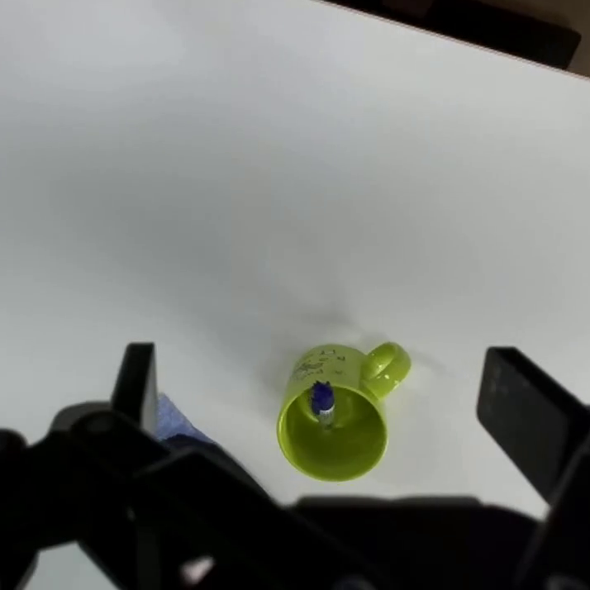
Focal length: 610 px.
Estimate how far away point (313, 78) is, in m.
0.506
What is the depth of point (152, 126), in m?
0.548
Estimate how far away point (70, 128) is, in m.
0.566
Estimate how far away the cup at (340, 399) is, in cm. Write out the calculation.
True span ≈ 11.8 cm
Opposite edges: (317, 479), (356, 350)
Span in the image = sqrt((356 - 317)^2 + (479 - 350)^2) = 135 px
Distance = focal length * true span / span in the image = 610 * 11.8 / 135 = 53.3 cm
